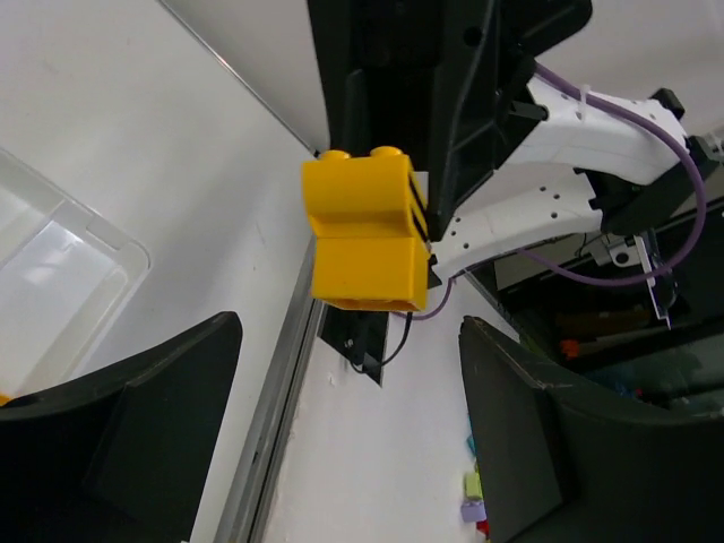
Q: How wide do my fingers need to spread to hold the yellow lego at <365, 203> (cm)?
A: ~3.7 centimeters
